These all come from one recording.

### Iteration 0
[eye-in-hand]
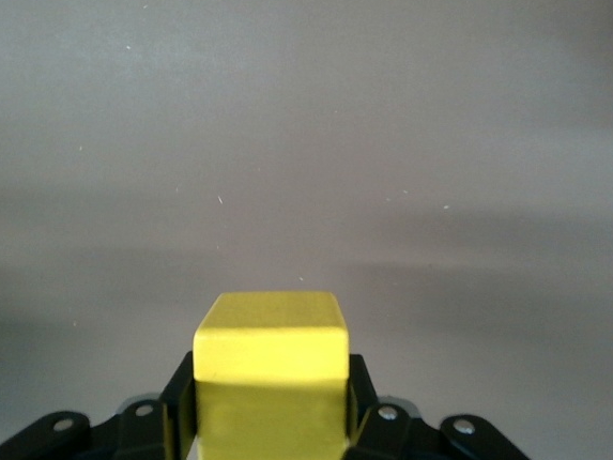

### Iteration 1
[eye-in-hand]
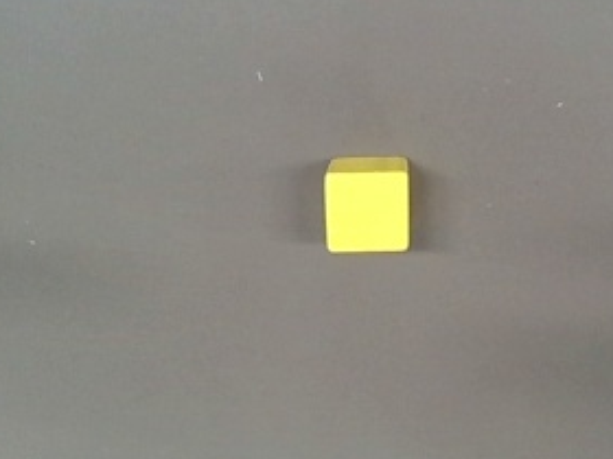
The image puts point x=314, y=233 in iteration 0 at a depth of 35.8 centimetres.
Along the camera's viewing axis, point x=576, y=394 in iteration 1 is 57.3 centimetres out.
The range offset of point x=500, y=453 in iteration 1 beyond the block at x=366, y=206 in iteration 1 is 8.8 centimetres.
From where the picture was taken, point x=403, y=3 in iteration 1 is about 51.8 centimetres away.
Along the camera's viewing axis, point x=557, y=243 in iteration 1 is 54.6 centimetres out.
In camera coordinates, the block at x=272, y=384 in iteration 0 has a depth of 13.2 centimetres.
